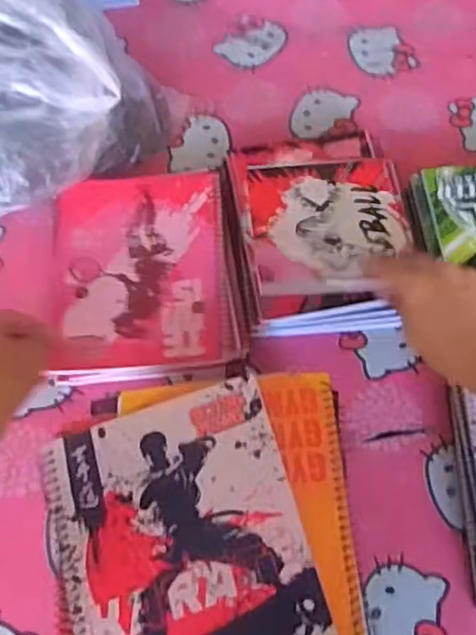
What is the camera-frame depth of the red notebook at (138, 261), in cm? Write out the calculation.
Edges: (152, 174), (152, 368)
Actual size parallel to the image plane ≈ 18.0 cm
Size in pixels = 368 - 174 = 194 px
Focal length ≈ 680 px
Distance from the camera = focal length * actual size / size in pixels = 680 * 18.0 / 194 = 63.1 cm
